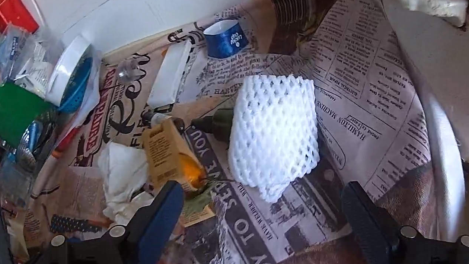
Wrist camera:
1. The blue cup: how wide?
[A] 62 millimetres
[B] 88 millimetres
[A] 62 millimetres
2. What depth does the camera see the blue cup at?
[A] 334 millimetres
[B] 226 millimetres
[A] 334 millimetres
